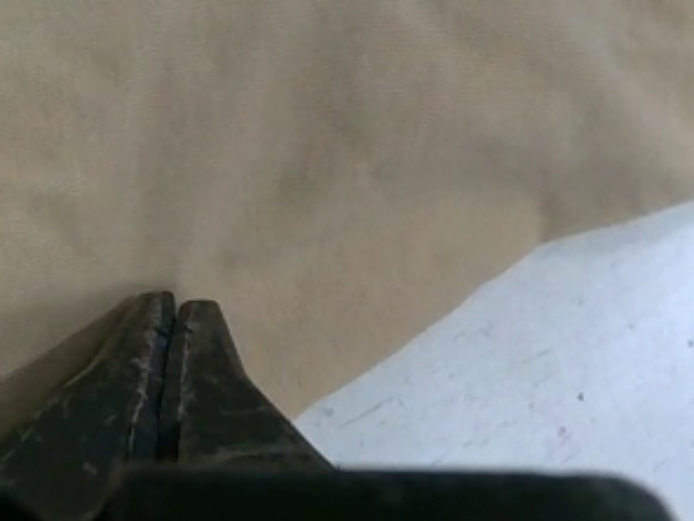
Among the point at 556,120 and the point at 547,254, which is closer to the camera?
the point at 556,120

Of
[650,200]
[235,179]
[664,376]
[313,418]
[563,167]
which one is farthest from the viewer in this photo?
[664,376]

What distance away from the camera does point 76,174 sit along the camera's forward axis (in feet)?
0.438

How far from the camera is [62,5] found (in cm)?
13.0

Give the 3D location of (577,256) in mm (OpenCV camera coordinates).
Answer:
(55, -1, 235)

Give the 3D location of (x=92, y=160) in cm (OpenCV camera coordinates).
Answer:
(-3.8, -1.5, 13.5)

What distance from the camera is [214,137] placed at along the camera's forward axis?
150 millimetres

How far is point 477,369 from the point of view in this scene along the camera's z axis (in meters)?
0.207

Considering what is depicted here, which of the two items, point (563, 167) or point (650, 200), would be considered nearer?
point (563, 167)

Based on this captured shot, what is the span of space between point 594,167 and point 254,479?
0.589 ft

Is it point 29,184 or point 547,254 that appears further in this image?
point 547,254

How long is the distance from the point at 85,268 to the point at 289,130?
0.145 feet

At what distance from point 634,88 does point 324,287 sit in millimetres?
84

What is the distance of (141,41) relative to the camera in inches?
5.47

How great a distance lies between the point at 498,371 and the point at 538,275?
0.027m

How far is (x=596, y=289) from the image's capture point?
0.240m

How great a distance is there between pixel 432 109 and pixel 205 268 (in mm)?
54

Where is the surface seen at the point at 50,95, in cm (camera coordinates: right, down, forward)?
(-4.3, -2.4, 13.0)

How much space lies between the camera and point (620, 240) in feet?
0.813

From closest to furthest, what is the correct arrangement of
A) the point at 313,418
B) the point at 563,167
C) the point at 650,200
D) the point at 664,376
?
1. the point at 313,418
2. the point at 563,167
3. the point at 650,200
4. the point at 664,376

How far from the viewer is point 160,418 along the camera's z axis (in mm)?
96

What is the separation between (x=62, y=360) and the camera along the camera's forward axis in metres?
0.135

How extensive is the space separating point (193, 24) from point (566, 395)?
133 mm
